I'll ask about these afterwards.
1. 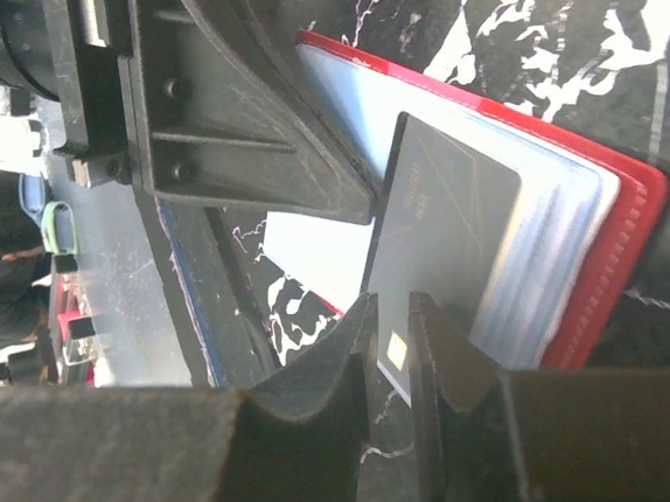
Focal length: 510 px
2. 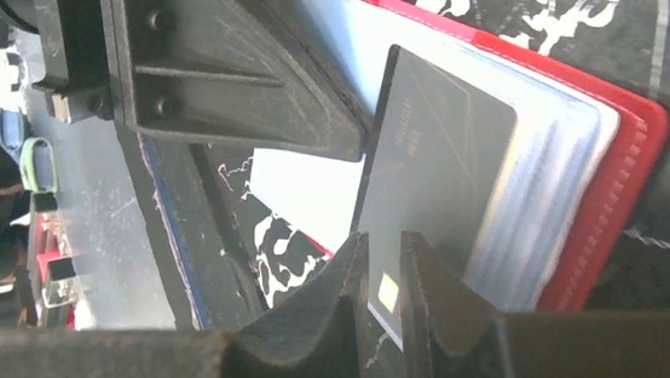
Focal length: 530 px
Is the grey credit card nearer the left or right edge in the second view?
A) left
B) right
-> B
